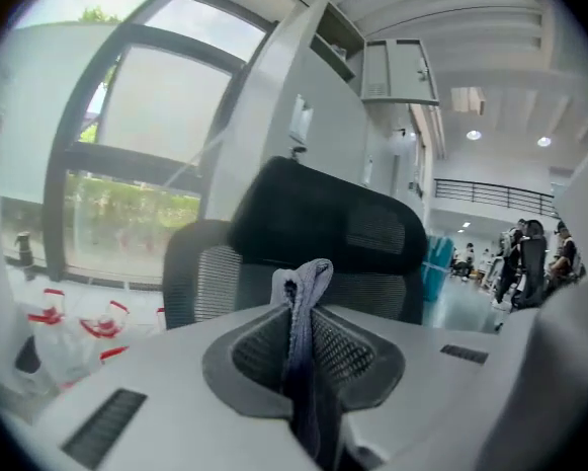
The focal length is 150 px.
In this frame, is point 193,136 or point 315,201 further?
point 193,136

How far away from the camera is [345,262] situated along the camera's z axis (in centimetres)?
26.7

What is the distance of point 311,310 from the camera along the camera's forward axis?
9.9 centimetres

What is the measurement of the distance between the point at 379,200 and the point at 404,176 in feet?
2.325

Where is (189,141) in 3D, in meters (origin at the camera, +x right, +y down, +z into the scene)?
(-0.661, -0.586, 0.767)

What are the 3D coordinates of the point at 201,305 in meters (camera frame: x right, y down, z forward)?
(-0.140, 0.107, 0.205)

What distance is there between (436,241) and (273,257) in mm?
2530

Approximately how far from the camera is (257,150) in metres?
0.261

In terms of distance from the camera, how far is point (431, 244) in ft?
5.783

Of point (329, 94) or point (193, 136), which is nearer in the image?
point (329, 94)

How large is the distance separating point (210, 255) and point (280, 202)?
0.136 meters

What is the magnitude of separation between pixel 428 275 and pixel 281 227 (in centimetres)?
259.5

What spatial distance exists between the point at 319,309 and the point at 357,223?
0.198 m

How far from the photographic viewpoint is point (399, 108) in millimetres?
609

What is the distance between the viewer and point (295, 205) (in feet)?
0.684

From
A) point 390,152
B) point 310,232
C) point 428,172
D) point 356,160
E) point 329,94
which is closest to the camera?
point 310,232

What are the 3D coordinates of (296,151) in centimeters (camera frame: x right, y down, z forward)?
(0.3, -17.0, 28.6)

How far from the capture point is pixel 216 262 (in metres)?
0.221

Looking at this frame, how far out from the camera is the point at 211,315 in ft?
0.687

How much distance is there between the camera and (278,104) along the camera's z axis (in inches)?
9.66

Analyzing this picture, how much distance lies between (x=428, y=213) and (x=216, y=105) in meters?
7.427

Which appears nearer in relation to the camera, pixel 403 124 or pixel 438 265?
pixel 403 124

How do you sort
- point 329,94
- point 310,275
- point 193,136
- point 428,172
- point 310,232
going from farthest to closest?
point 428,172
point 193,136
point 329,94
point 310,232
point 310,275
